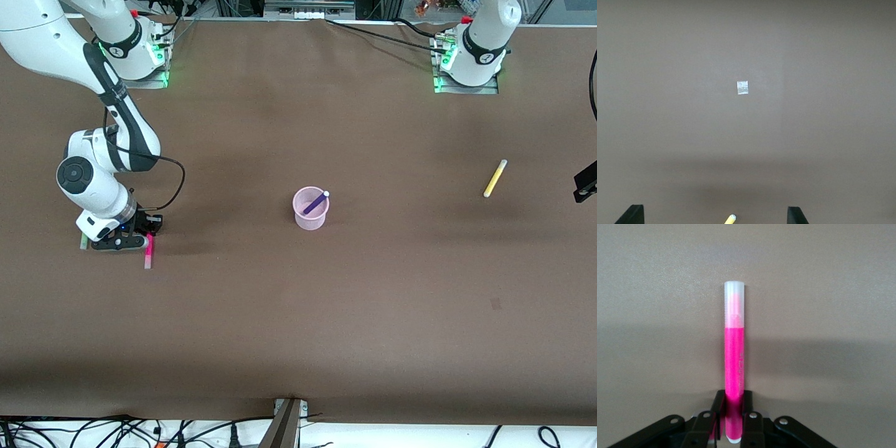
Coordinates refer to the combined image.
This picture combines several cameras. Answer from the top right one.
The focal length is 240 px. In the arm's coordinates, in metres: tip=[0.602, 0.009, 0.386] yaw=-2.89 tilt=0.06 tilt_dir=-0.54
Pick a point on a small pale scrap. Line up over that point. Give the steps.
Small pale scrap: at (743, 86)
Where the gripper would land: (734, 138)
Error right in the picture ≈ 0.023 m
Error up in the picture ≈ 0.118 m
Picture right, in the arm's axes = (cos(yaw), sin(yaw)) = (cos(-2.89), sin(-2.89)) = (-0.969, -0.249)
Picture up, in the arm's axes = (-sin(yaw), cos(yaw)) = (0.249, -0.969)
Move = error right × picture right + error up × picture up = 0.023 × (-0.969, -0.249) + 0.118 × (0.249, -0.969) = (0.007, -0.120) m
Goal = tip + move = (0.602, 0.009) + (0.007, -0.120) = (0.609, -0.111) m
Length of the move = √(0.007² + (-0.120)²) = 0.120 m
Lined up already (within 0.02 m)? 0.120 ≥ 0.02, so no
